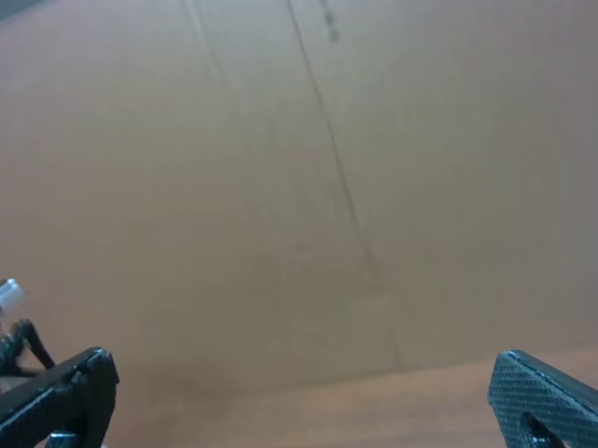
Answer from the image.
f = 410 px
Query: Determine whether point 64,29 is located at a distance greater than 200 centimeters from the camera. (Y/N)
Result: N
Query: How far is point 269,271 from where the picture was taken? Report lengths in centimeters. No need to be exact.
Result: approximately 68 centimeters
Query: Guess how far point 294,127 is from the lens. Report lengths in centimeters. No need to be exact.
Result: approximately 61 centimeters
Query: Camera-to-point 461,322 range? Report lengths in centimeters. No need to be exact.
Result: approximately 62 centimeters
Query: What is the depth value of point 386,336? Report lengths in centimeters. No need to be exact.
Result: approximately 66 centimeters
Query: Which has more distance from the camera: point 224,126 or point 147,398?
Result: point 147,398
